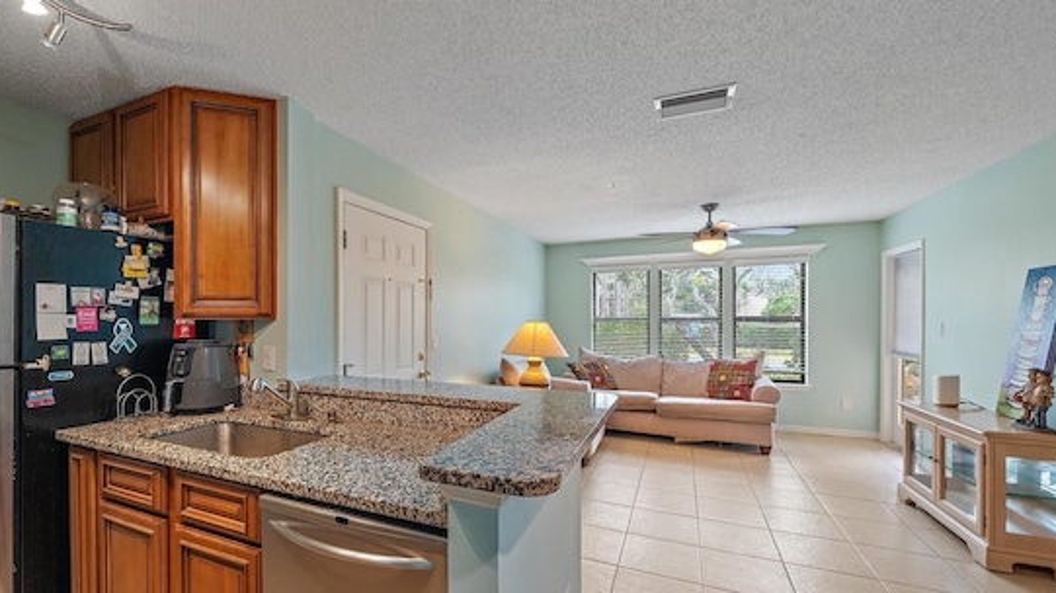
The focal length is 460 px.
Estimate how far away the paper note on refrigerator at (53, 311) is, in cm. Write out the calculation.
Edges: (51, 282), (51, 341)
Physical span ~ 22.2 cm
Apparent span = 341 - 282 = 59 px
Distance = focal length * physical span / apparent span = 460 * 22.2 / 59 = 173.1 cm
